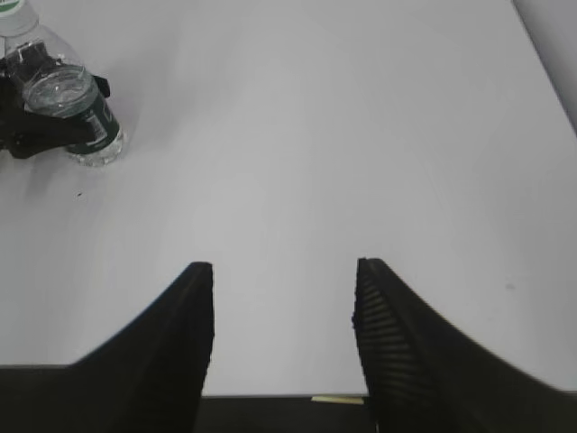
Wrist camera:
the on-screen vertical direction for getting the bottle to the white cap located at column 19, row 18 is up
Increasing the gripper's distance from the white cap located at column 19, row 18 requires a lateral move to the right.
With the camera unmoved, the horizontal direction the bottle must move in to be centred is right.
